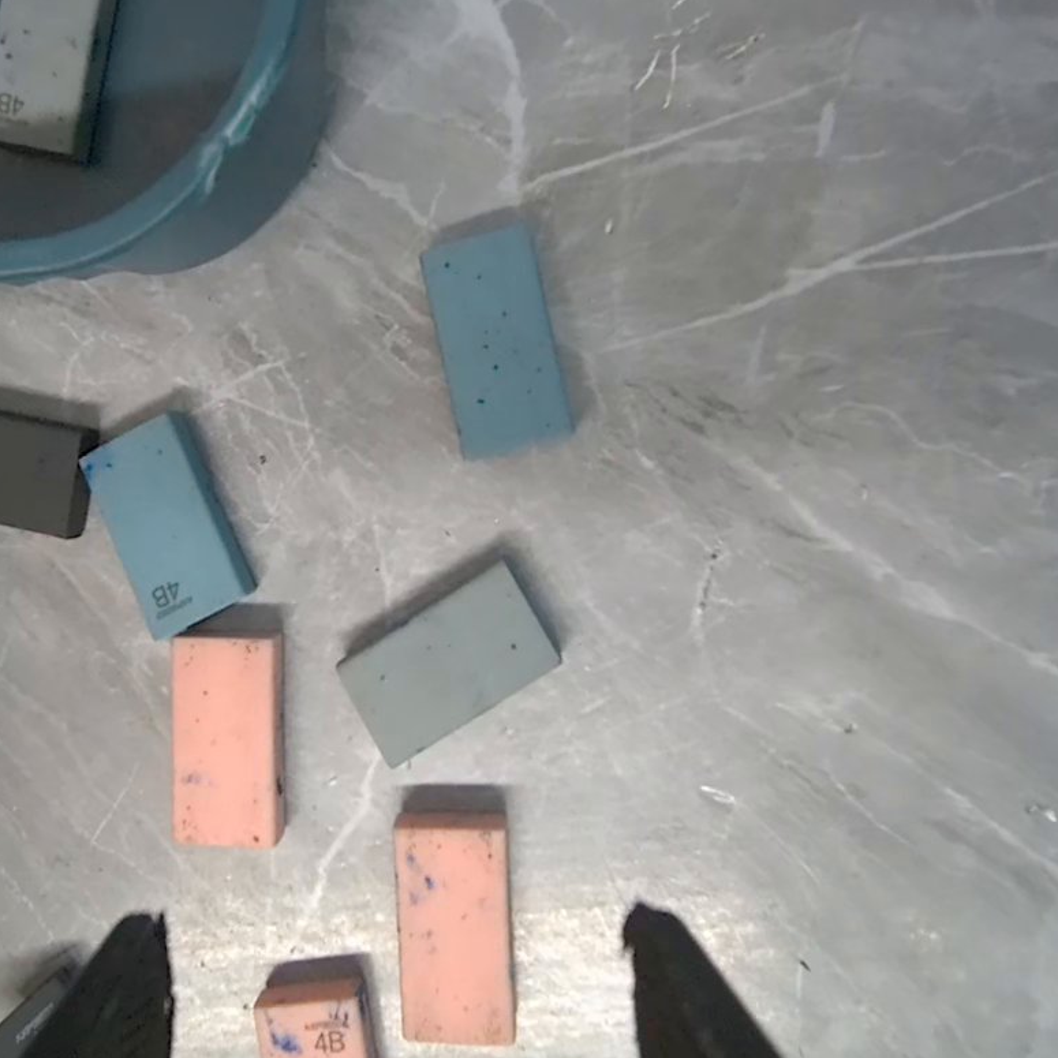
Which side is the pale grey eraser at x=51, y=32 on compared to the grey-blue eraser at x=470, y=651 in the image, right or left? Left.
Which horizontal direction in the frame leads the pink eraser at x=224, y=669 to the grey-blue eraser at x=470, y=651? Right.
Suppose the fingers open to 0.05 m. Is the pink eraser at x=224, y=669 too wide to slip between them? No.
Relative to the pale grey eraser at x=51, y=32, is the grey-blue eraser at x=470, y=651 up or down in the image? Down.
Is the grey-blue eraser at x=470, y=651 too wide relative to a 0.01 m gripper opening? Yes.
Compared to the pink eraser at x=224, y=669, is the pale grey eraser at x=51, y=32 down or up on screen? Up.
